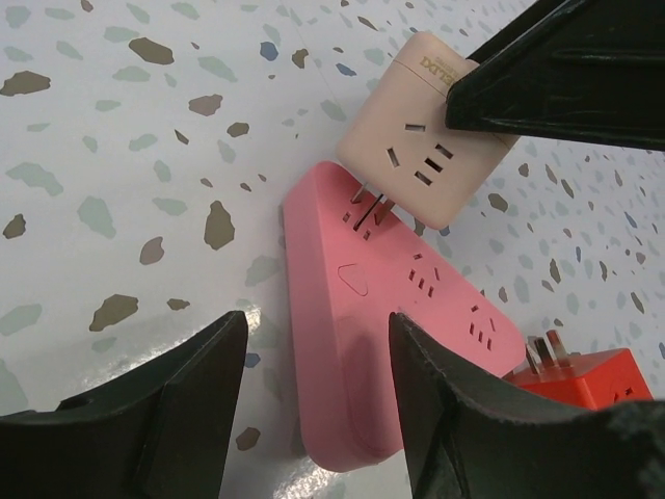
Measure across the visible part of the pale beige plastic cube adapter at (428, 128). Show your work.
Physical size ≈ 5.4 cm
Endpoints: (375, 89), (490, 173)
Apparent size = sqrt((490 - 375)^2 + (173 - 89)^2) = 142 px
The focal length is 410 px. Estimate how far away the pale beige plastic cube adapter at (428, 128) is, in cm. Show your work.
Distance = focal length * physical size / apparent size = 410 * 5.4 / 142 = 15.6 cm
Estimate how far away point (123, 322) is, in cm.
15.7
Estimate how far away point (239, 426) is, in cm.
16.4
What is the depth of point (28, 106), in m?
0.169
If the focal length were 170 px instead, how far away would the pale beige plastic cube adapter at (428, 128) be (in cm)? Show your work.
Distance = focal length * physical size / apparent size = 170 * 5.4 / 142 = 6.5 cm
